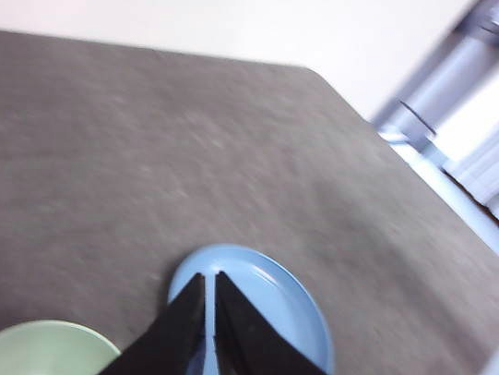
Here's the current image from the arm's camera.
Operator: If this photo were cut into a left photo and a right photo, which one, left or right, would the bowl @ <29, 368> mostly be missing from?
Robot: right
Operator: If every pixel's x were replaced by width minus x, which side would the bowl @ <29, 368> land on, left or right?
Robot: right
